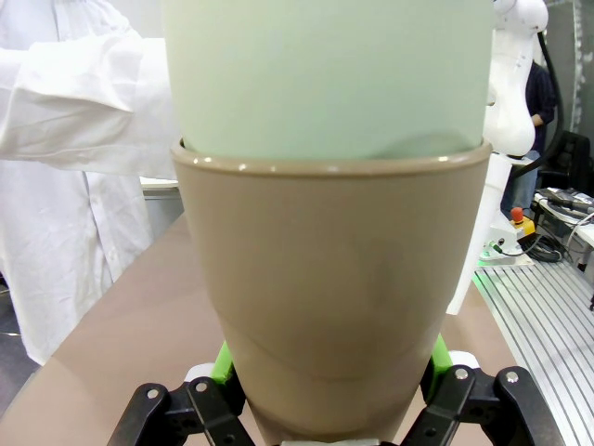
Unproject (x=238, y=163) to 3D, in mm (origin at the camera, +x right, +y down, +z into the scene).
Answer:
(-10, -12, 59)

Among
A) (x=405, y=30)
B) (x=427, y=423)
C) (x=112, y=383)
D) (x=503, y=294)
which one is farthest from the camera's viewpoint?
(x=503, y=294)

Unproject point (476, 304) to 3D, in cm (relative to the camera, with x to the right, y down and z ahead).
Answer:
(26.6, 11.2, 44.4)

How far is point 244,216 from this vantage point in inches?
2.47

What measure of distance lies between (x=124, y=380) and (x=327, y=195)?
385 mm

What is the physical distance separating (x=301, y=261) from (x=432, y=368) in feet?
0.233

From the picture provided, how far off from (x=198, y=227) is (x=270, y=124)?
29mm

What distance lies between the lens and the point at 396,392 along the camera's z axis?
9.1cm

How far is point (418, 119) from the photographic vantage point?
0.057 meters

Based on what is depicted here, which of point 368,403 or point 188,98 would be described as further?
point 368,403

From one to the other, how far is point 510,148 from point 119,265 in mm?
869

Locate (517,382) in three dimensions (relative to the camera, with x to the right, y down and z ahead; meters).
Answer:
(0.065, 0.046, 0.078)

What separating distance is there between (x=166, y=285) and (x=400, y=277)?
51.1cm

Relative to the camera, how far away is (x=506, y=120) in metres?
0.637

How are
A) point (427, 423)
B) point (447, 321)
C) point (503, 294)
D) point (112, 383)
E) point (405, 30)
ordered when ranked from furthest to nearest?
1. point (503, 294)
2. point (447, 321)
3. point (112, 383)
4. point (427, 423)
5. point (405, 30)

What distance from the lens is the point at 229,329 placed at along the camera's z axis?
3.35 inches

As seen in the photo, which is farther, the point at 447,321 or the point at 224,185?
the point at 447,321

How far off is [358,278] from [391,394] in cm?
4.9

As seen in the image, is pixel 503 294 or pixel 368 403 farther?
pixel 503 294

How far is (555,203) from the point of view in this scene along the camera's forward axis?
95.0 centimetres

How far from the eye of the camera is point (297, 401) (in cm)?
8.7

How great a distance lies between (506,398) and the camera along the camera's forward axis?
0.243ft

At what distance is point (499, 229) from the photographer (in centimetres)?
80.5
